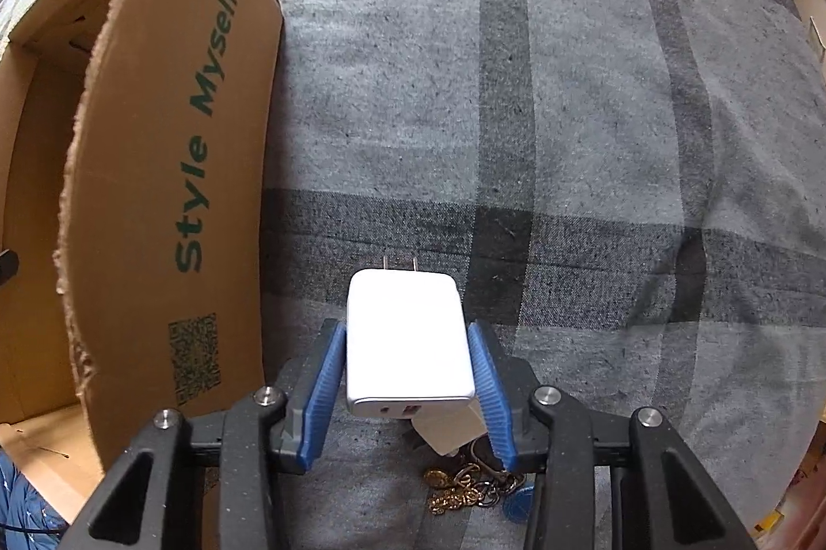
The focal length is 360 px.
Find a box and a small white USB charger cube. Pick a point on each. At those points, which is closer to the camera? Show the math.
Box: pixel (118, 153), depth ≈ 7.7 cm
Small white USB charger cube: pixel (409, 363), depth ≈ 10.3 cm
Compare the depths: 7.7 < 10.3
Answer: box
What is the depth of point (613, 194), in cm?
15.5
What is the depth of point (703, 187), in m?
0.148
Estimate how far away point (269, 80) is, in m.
0.169
